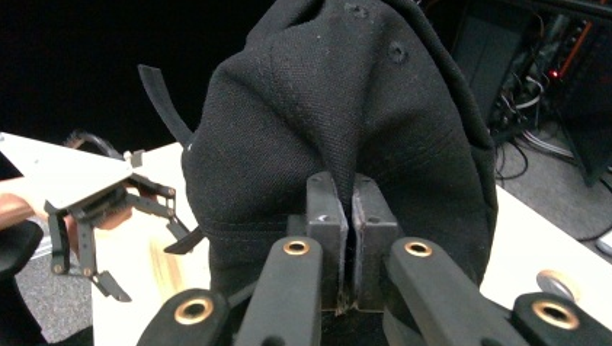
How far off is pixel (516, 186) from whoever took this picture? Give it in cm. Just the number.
144.3
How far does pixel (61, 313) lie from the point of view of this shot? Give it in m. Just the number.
1.046
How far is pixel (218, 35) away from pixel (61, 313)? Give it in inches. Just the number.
42.8
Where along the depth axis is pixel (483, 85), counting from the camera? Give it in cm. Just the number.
135.5
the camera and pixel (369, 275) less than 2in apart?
Nope
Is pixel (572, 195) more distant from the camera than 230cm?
Nope
